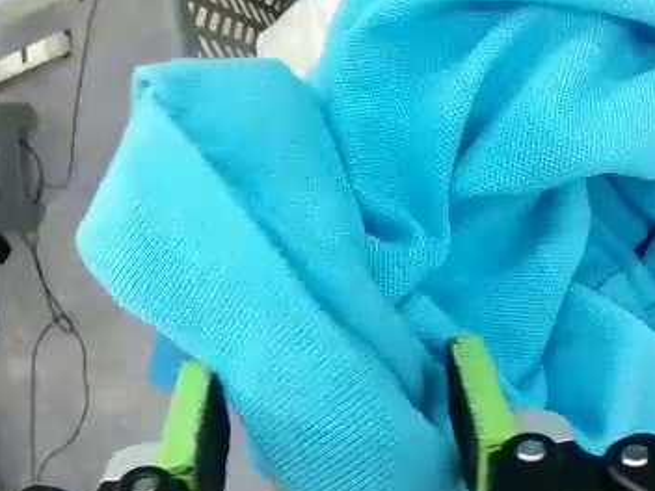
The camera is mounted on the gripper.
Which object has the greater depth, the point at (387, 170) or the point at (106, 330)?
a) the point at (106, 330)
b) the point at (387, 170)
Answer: a) the point at (106, 330)
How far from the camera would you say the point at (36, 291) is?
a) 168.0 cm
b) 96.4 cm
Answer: a) 168.0 cm
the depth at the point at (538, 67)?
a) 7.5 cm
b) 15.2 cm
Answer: b) 15.2 cm
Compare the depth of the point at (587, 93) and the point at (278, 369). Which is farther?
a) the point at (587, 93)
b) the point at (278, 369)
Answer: a) the point at (587, 93)
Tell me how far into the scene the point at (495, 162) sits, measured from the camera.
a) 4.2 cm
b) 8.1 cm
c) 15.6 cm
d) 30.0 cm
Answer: c) 15.6 cm
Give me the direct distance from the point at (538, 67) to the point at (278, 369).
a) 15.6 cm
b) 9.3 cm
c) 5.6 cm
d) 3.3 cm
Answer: b) 9.3 cm
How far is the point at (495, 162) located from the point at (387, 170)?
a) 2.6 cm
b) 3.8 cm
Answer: a) 2.6 cm
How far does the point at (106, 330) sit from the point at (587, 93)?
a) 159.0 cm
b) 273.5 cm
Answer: a) 159.0 cm
